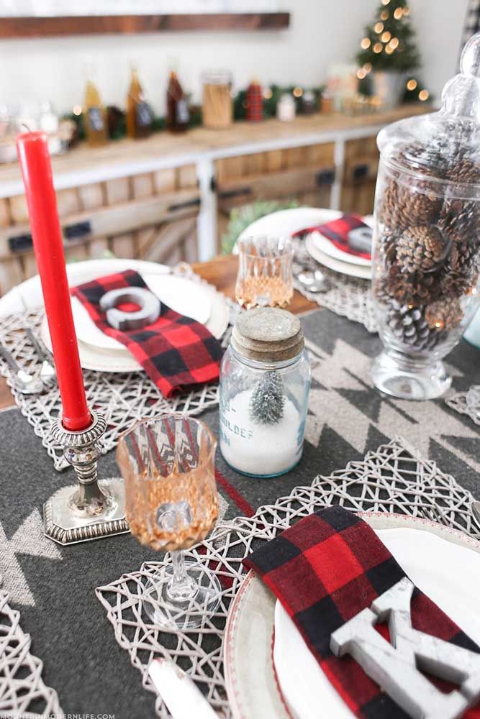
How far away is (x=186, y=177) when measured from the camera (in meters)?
2.04

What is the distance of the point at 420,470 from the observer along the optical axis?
66cm

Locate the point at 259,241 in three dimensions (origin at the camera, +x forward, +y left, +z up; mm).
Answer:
(892, -29, 179)

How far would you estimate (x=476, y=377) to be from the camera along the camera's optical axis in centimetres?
83

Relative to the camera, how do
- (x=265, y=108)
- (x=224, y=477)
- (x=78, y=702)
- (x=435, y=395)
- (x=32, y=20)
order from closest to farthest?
(x=78, y=702) < (x=224, y=477) < (x=435, y=395) < (x=32, y=20) < (x=265, y=108)

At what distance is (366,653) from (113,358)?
52 cm

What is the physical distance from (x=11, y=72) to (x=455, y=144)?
1.72m

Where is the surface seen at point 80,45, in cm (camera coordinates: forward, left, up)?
(199, 54, 106)

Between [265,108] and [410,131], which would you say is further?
[265,108]

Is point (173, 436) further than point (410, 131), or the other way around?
point (410, 131)

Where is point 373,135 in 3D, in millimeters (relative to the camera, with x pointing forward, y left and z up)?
(2467, -560, 937)

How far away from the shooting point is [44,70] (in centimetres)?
194

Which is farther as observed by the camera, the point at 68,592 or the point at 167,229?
the point at 167,229

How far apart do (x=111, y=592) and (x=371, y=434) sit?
358mm

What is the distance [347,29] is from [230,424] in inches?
102

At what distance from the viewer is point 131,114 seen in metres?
2.01

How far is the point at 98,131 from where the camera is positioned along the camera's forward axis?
1.93m

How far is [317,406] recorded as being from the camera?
77 cm

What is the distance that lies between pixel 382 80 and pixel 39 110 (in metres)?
1.45

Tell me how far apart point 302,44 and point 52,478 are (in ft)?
7.96

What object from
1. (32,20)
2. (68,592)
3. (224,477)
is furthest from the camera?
(32,20)

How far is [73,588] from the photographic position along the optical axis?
522 mm

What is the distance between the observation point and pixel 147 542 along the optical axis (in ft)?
1.54
